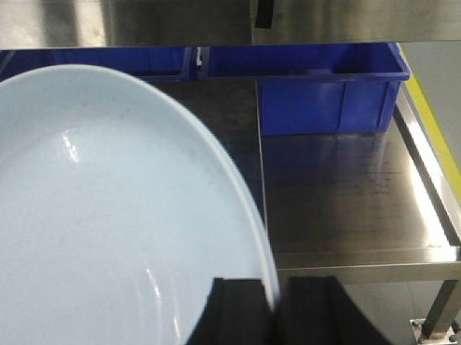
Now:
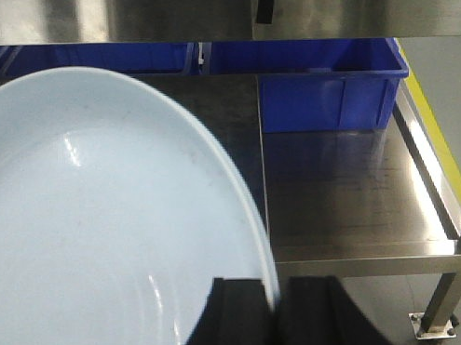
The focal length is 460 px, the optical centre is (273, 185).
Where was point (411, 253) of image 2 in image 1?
[412, 259]
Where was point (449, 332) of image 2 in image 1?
[450, 338]
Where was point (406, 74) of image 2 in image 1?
[407, 77]
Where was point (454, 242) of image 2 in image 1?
[456, 248]
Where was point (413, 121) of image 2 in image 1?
[414, 122]
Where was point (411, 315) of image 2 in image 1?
[412, 321]
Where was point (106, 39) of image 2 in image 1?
[101, 44]
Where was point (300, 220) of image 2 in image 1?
[300, 226]
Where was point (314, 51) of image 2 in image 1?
[314, 53]
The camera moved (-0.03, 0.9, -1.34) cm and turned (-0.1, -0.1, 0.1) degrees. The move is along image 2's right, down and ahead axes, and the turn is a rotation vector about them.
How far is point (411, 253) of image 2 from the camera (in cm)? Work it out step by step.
In image 1: (412, 259)
Lens distortion: small
Without the rotation = (412, 259) rotated by (0.1, 0.1, -0.1) degrees = (413, 258)
Disparity in y = 258 - 253 = 5 px, too small to triangulate
Estimated depth ≈ 91.2 cm
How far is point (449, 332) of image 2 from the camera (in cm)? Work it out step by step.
In image 1: (450, 338)
Lens distortion: small
Without the rotation = (450, 338) rotated by (0.1, 0.1, -0.1) degrees = (451, 337)
Disparity in y = 337 - 332 = 5 px, too small to triangulate
Estimated depth ≈ 113.1 cm
